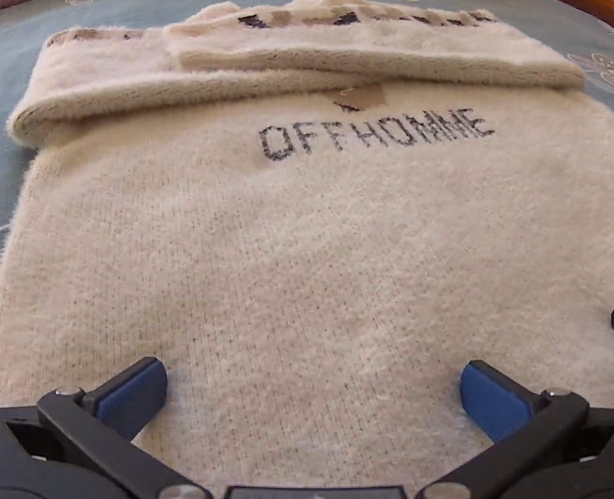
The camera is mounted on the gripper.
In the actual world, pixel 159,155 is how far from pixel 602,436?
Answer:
231 mm
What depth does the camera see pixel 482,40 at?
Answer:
386 mm
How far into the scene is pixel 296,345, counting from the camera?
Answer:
154 mm
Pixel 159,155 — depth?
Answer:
232 mm
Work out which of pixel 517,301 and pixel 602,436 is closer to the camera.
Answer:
pixel 602,436
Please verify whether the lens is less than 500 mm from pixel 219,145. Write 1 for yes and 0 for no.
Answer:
1
